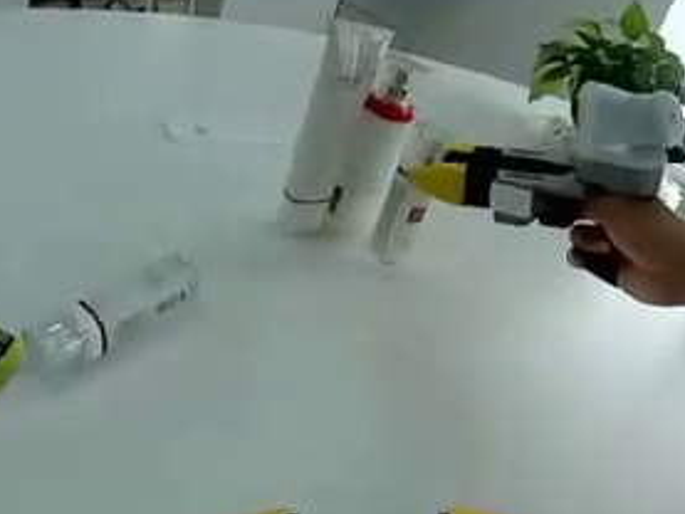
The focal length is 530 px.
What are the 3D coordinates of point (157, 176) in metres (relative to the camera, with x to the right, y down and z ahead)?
(-0.168, -0.073, 0.449)

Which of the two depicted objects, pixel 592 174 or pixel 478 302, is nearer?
pixel 592 174

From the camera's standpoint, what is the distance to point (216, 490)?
0.239 meters

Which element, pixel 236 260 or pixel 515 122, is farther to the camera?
pixel 515 122

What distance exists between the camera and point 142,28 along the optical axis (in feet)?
2.681

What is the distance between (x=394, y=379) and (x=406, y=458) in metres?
0.063

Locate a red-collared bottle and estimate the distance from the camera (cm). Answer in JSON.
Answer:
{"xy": [377, 159], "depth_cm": 42.4}

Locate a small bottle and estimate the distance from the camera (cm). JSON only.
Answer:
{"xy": [114, 317], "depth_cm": 27.8}

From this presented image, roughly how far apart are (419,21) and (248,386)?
3193mm

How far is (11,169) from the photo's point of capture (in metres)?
0.385

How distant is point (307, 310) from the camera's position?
1.224ft

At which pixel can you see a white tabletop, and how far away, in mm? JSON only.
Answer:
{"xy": [288, 391], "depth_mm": 307}

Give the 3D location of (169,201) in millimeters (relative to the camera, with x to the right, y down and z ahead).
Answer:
(-147, -48, 425)

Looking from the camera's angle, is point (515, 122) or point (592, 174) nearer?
point (592, 174)

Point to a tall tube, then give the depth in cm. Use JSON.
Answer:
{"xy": [322, 122], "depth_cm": 39.7}

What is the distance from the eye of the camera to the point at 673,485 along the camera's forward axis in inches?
13.21

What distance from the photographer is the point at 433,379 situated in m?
0.357

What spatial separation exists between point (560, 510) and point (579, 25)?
1.094 meters

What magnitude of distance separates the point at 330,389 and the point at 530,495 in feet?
0.487

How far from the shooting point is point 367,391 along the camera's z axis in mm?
329

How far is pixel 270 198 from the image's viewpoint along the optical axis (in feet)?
1.578
